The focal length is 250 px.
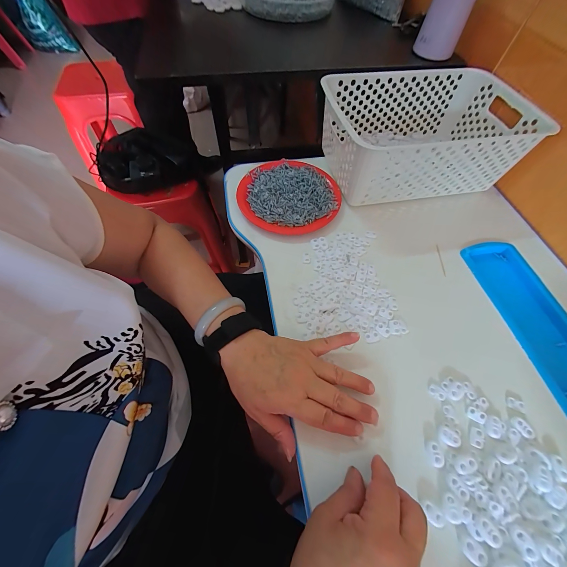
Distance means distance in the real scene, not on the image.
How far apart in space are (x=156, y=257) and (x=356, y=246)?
277mm

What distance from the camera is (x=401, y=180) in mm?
376

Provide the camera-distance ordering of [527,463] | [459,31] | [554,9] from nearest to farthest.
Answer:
1. [527,463]
2. [554,9]
3. [459,31]

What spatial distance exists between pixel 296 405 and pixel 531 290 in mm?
381

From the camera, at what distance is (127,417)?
222mm

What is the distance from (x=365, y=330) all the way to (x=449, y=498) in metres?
0.169

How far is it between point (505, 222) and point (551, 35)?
0.842ft

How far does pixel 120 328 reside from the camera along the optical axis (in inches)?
9.03

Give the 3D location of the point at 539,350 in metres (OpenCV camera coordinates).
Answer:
(0.346, 0.091, 0.340)

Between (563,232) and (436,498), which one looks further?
(563,232)

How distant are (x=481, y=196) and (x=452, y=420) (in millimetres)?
386

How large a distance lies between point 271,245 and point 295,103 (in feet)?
4.597

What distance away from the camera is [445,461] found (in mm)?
246

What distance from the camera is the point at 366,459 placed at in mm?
247

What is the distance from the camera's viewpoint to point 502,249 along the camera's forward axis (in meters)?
0.390

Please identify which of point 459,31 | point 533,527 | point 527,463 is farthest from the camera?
point 459,31

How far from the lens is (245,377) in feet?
0.815

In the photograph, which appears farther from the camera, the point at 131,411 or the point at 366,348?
the point at 366,348

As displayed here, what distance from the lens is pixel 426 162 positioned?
35.3cm

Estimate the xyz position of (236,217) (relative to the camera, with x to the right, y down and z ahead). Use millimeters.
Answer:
(-74, -104, 396)

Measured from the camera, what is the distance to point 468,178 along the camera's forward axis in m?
0.402

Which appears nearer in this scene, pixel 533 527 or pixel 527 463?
pixel 533 527

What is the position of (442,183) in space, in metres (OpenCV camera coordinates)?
(0.254, -0.160, 0.402)
